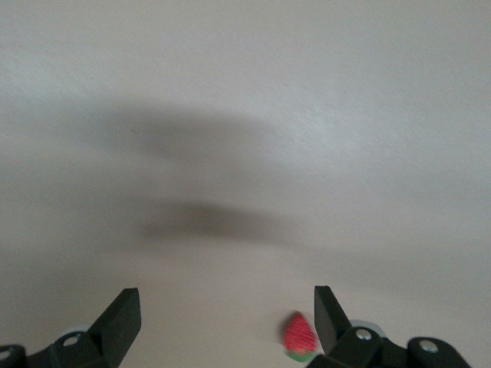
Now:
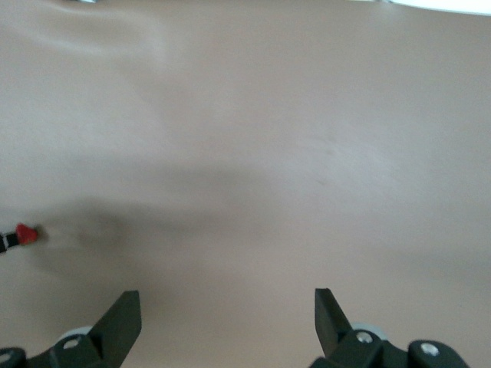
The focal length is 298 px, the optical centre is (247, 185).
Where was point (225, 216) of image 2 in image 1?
out of view
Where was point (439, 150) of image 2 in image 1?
[357, 94]
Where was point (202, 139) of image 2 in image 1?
out of view
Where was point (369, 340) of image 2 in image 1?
on the gripper
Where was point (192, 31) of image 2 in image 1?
out of view
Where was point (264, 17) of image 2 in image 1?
out of view
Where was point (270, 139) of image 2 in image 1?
[49, 55]
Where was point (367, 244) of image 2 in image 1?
[227, 254]
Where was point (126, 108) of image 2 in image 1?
out of view
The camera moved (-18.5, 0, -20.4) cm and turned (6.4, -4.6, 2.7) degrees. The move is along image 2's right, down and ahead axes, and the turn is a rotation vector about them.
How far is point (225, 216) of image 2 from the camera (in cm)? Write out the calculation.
In image 1: out of view, so can't triangulate
Estimated depth ≈ 48.6 cm
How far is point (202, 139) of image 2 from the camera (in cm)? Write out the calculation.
In image 1: out of view, so can't triangulate
Estimated depth ≈ 47.9 cm
